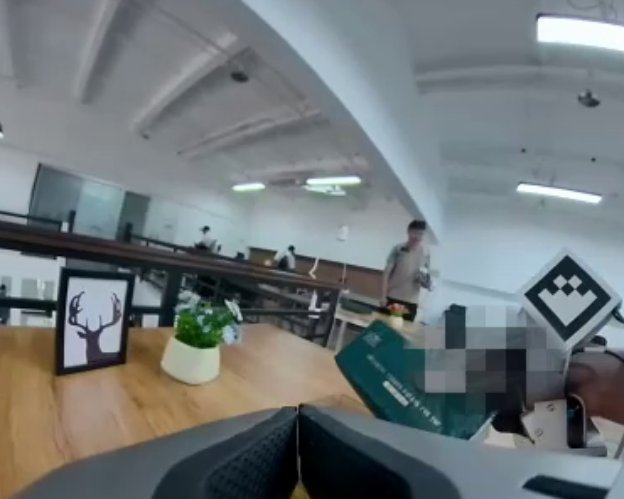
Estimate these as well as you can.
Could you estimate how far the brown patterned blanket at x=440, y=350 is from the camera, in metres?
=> Brown patterned blanket not visible
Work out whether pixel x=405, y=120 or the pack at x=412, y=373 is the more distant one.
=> Pixel x=405, y=120
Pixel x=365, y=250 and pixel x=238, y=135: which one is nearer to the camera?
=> Pixel x=238, y=135
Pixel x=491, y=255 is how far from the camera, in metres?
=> Roughly 4.26 m
